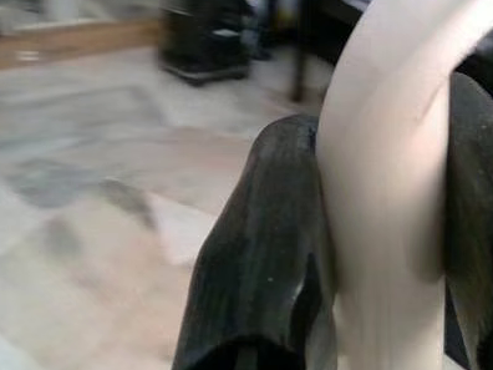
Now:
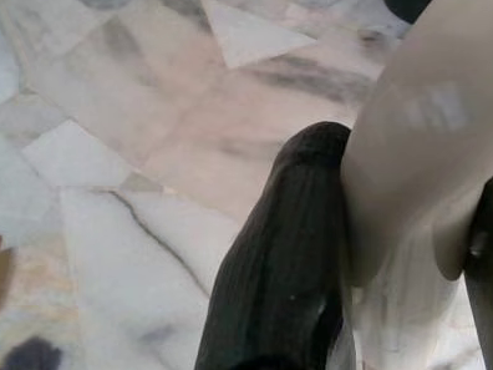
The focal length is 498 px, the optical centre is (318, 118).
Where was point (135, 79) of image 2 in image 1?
[72, 281]
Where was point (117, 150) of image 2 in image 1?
[44, 363]
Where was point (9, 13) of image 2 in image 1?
out of view
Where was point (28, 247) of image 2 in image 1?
out of view
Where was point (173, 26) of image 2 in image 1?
[117, 224]
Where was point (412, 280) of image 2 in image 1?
on the gripper
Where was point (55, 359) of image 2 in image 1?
out of view
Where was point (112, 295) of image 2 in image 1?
out of view
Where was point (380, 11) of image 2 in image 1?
hidden
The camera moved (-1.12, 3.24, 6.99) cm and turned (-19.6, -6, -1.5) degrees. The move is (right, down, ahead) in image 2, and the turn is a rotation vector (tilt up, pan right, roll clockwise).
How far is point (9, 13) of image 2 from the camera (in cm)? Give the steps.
Match in image 1: out of view, so can't triangulate
Estimated depth ≈ 100.6 cm
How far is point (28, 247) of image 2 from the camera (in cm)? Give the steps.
Match in image 1: out of view, so can't triangulate
Estimated depth ≈ 73.5 cm
